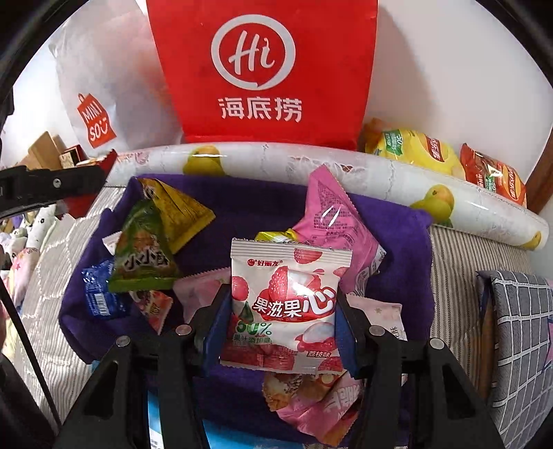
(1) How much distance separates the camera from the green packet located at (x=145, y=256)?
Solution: approx. 6 in
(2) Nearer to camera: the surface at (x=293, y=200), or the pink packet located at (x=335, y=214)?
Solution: the pink packet located at (x=335, y=214)
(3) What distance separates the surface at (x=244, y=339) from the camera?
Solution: approx. 4 in
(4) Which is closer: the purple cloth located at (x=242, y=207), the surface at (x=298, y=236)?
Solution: the surface at (x=298, y=236)
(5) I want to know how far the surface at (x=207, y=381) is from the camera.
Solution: approx. 5 in
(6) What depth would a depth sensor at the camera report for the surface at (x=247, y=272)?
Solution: approx. 4 in
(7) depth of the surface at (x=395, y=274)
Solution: approx. 7 in
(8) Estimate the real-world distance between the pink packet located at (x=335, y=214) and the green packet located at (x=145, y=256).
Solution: approx. 6 in
